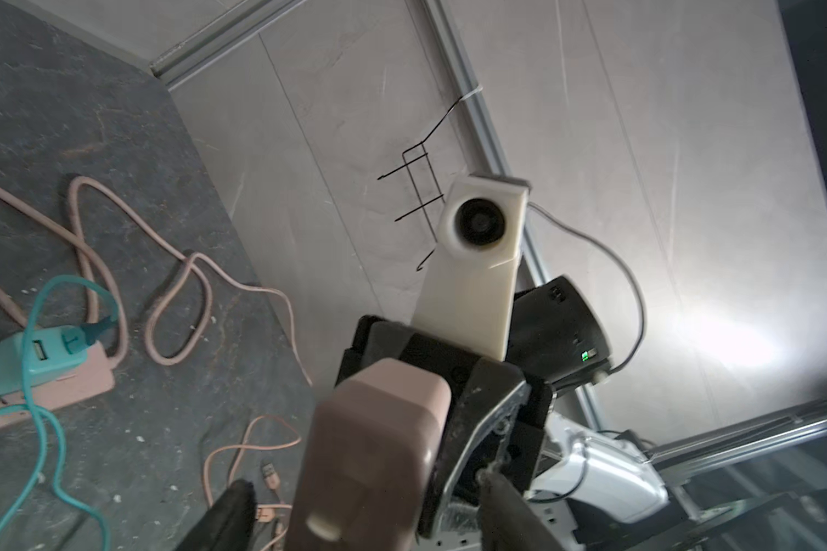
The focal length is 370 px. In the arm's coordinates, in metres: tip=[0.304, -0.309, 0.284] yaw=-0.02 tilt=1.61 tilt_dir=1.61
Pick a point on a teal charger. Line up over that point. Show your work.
Teal charger: at (36, 361)
Going straight down, the gripper lands: below the picture
Offset right in the picture ~ -0.063 m
Offset up in the picture ~ 0.119 m
Picture right, in the arm's axes = (cos(yaw), sin(yaw)) = (cos(-0.02), sin(-0.02)) = (1.000, -0.020)
Picture up, in the arm's axes = (-sin(yaw), cos(yaw)) = (0.020, 1.000)
Move = offset right * picture right + offset up * picture up = -0.063 * (1.000, -0.020) + 0.119 * (0.020, 1.000) = (-0.061, 0.120) m
Goal = tip + move = (0.304, -0.309) + (-0.061, 0.120) = (0.243, -0.189) m
Length of the move = sqrt((-0.061)**2 + 0.120**2) = 0.135 m
Lined up before moving (within 0.02 m)? 0.135 >= 0.02, so no
